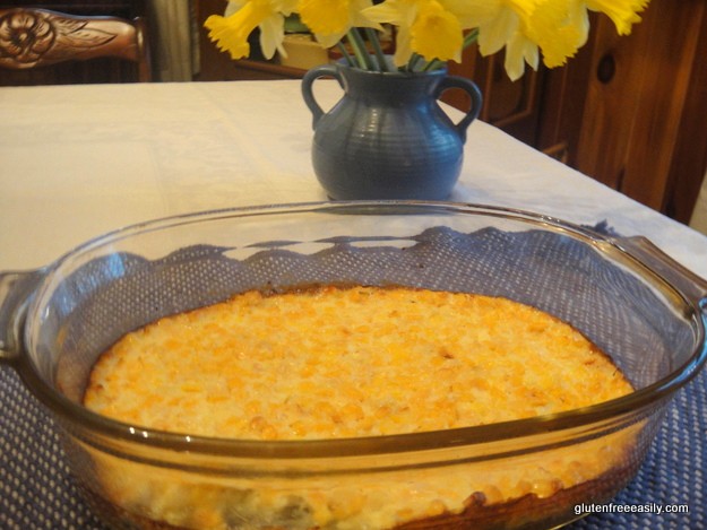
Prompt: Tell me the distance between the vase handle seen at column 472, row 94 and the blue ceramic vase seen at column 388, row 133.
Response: approx. 7.9 cm

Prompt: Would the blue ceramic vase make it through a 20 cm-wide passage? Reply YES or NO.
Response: YES

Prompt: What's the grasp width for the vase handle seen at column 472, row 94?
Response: approx. 2.9 cm

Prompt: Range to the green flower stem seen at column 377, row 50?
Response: approx. 73.2 cm

